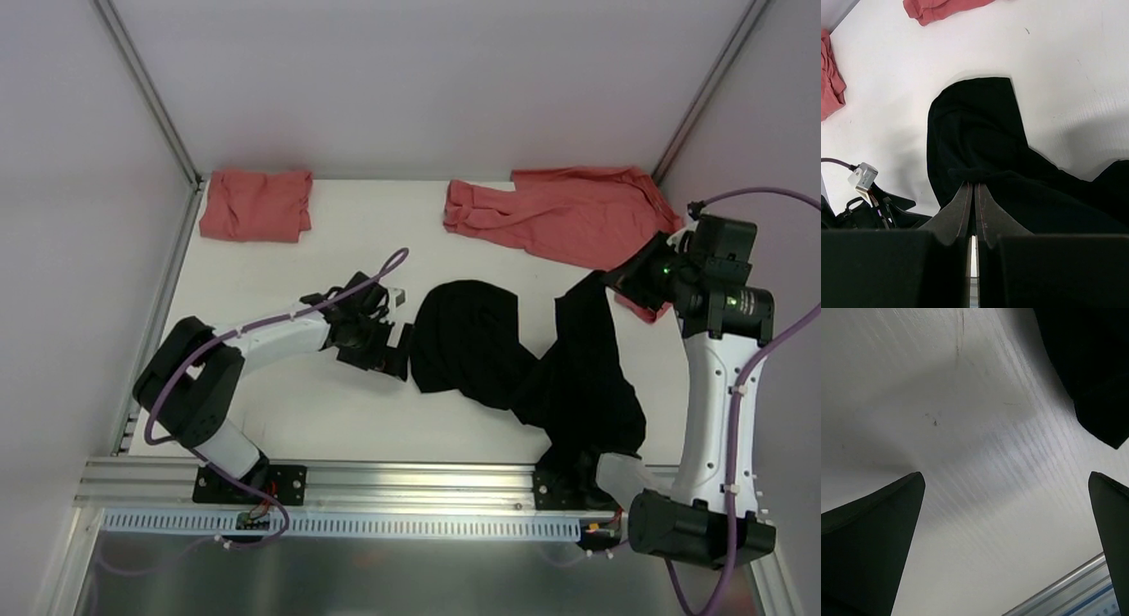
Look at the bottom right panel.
Query: Please estimate how far the shirt @ (x=1123, y=347) lies ahead of the gripper tips along its pointing axis.
a: 0.087 m
b: 0.046 m
Result: b
Query: How far do the fingertips need to slide left or right to match up with the shirt @ (x=1123, y=347)?
a: 0.059 m left
b: 0.059 m right
Result: b
